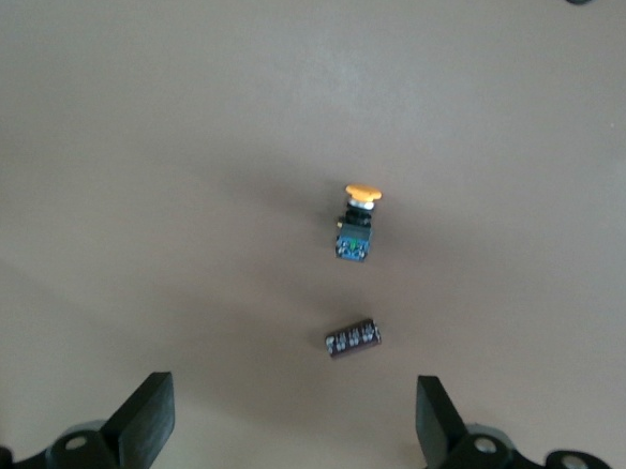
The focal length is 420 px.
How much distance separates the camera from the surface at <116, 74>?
0.457m
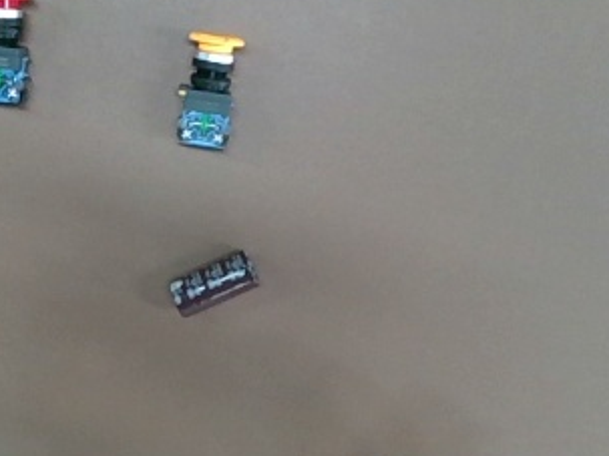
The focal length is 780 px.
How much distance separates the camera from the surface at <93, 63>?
0.543m
